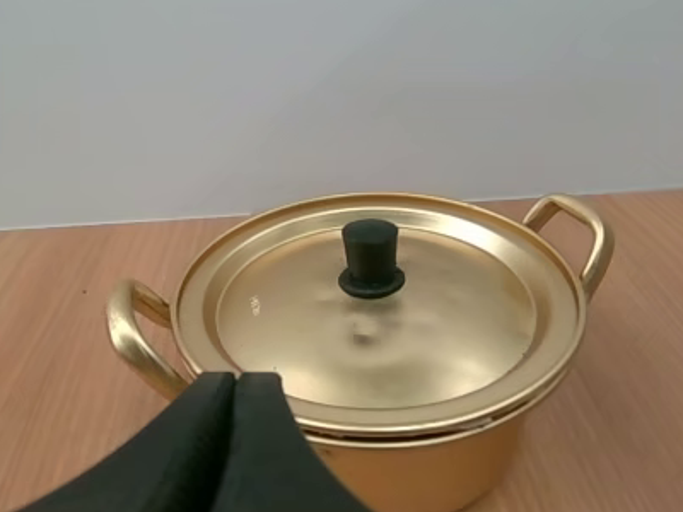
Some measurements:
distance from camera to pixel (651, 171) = 51 cm
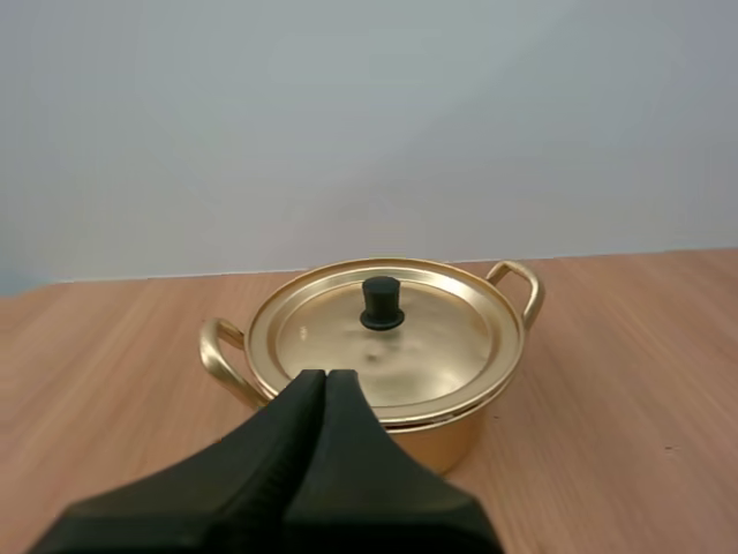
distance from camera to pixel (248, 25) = 38 cm
